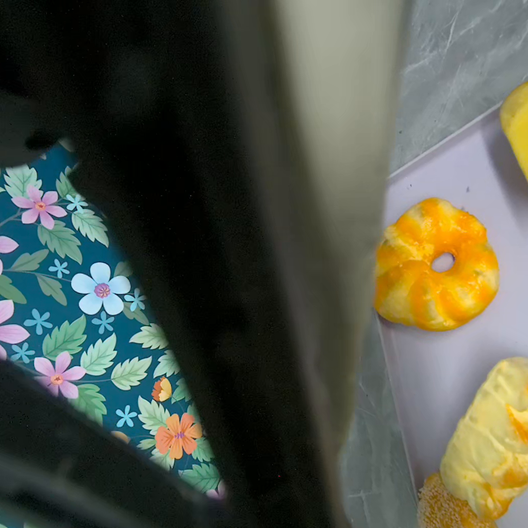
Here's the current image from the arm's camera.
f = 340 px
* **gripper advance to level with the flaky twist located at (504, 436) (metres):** 0.098
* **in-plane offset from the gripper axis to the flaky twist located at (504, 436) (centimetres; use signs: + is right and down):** (14.3, 8.1)
